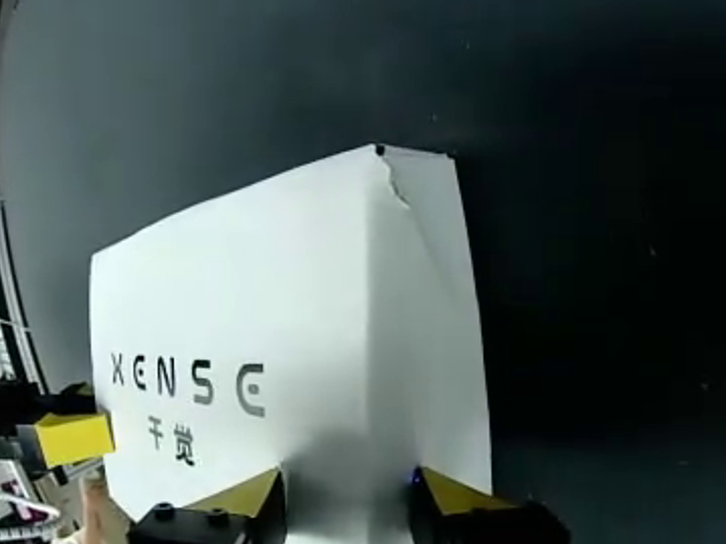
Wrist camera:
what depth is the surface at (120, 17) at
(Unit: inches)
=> It's roughly 9.2 inches from the lens.
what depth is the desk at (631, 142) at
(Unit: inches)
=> It's roughly 3.9 inches from the lens.
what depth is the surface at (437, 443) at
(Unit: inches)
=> It's roughly 4.3 inches from the lens.
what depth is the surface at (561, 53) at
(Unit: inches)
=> It's roughly 4.2 inches from the lens.
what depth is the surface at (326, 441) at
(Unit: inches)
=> It's roughly 3.9 inches from the lens.
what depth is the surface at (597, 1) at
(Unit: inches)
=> It's roughly 3.7 inches from the lens.
